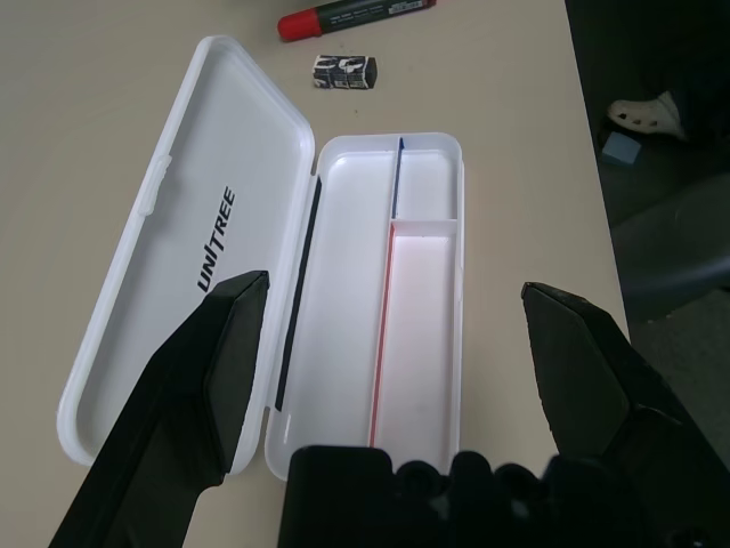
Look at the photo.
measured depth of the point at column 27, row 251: 302 millimeters
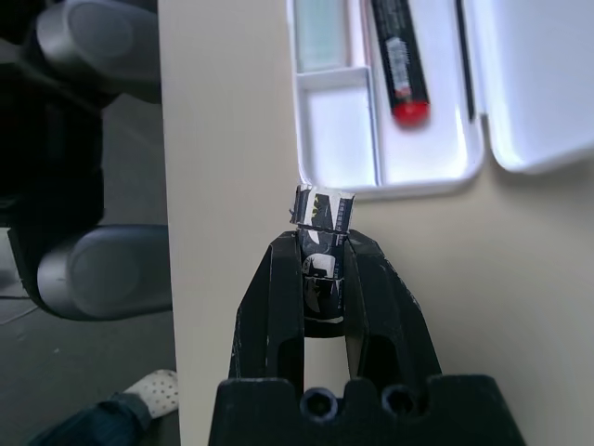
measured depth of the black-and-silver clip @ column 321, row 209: 117 millimeters
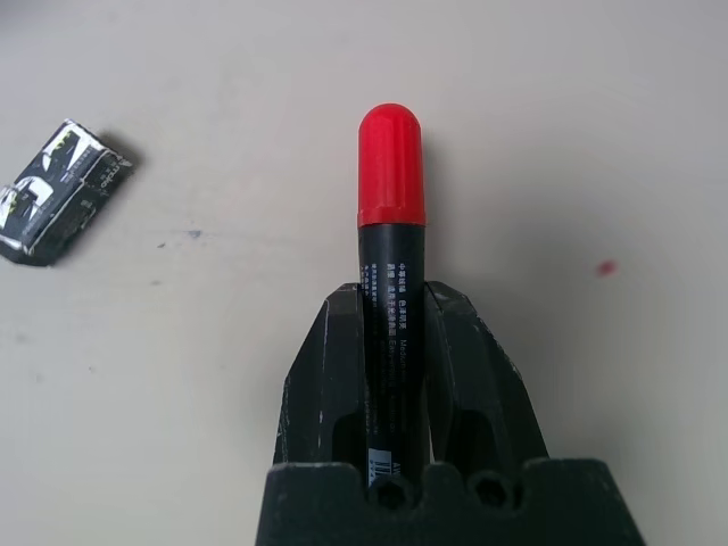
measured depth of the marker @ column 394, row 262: 113 millimeters
